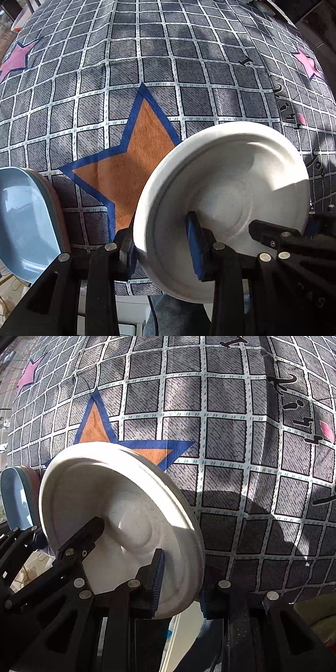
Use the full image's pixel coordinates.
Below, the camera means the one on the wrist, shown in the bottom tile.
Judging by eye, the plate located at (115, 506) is 12.5 cm from the camera.
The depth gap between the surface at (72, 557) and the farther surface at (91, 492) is 2.6 cm.
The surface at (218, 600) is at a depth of 6.3 cm.
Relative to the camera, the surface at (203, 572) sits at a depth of 7.5 cm.
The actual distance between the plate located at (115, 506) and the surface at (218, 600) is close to 10.1 cm.
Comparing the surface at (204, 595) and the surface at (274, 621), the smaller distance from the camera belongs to the surface at (274, 621).
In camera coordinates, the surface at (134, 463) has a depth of 6.7 cm.
